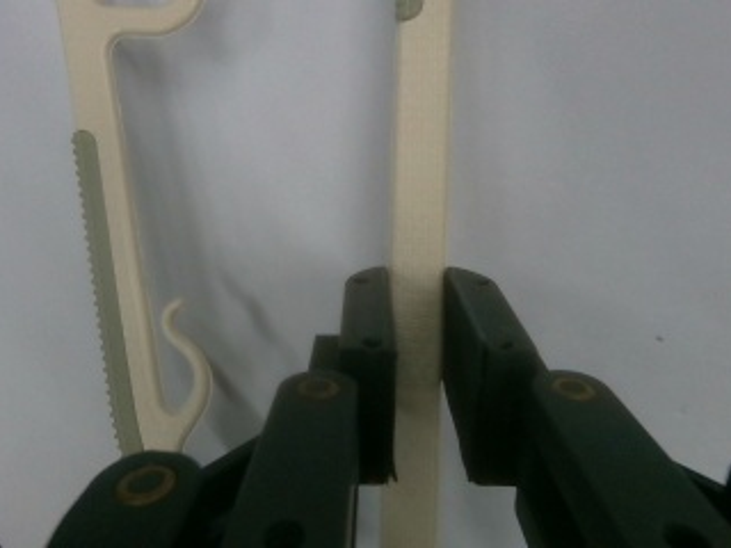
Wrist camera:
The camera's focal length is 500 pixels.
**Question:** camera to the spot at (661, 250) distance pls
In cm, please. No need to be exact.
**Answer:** Roughly 13cm

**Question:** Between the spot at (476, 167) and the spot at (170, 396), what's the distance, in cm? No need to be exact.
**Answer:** Roughly 10cm

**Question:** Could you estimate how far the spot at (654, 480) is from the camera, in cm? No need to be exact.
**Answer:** Roughly 5cm

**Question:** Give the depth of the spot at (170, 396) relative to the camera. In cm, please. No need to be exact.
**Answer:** Roughly 13cm

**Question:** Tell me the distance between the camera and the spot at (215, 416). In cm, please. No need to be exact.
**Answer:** Roughly 13cm

